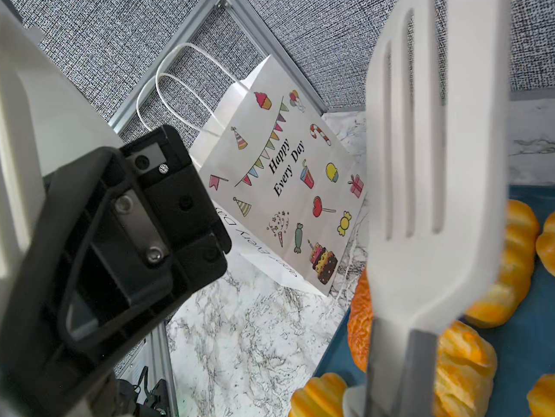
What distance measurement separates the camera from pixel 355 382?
0.350m

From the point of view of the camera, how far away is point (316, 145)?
449 mm

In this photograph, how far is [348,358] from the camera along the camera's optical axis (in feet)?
1.220

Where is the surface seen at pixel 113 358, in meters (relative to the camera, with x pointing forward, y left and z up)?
(0.064, 0.039, -0.033)

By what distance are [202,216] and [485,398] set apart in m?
0.287

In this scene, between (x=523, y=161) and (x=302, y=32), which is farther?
(x=302, y=32)

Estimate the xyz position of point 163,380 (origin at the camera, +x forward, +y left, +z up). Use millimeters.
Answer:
(547, 230, -321)

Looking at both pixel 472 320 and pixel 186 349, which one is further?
pixel 186 349

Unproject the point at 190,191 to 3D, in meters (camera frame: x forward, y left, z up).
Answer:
(0.121, 0.038, 0.007)

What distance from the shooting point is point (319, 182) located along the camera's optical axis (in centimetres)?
45.3

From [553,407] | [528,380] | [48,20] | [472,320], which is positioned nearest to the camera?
[553,407]

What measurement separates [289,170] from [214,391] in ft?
1.267

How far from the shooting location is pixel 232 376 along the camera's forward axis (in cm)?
48.9

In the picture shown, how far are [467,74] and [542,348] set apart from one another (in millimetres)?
314

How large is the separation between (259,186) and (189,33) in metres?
0.509

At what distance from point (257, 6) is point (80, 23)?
0.397m

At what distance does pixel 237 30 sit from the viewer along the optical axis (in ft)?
2.436

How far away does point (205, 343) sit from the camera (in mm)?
589

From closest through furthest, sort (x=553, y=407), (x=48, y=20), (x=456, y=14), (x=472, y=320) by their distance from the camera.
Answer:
(x=456, y=14) < (x=553, y=407) < (x=472, y=320) < (x=48, y=20)

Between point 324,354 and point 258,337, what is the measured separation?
152 mm

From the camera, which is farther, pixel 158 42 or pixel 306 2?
pixel 158 42

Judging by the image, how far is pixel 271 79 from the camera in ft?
1.314

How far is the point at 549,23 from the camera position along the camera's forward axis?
1.284 ft
